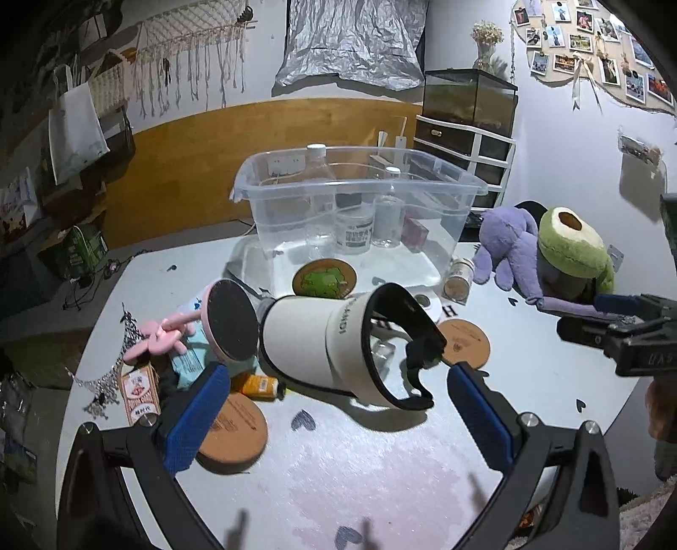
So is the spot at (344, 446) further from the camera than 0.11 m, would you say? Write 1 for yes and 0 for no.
1
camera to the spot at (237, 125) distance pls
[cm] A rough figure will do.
88
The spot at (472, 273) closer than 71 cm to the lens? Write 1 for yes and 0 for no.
1
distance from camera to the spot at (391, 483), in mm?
217
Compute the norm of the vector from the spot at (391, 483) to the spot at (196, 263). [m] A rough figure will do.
0.55
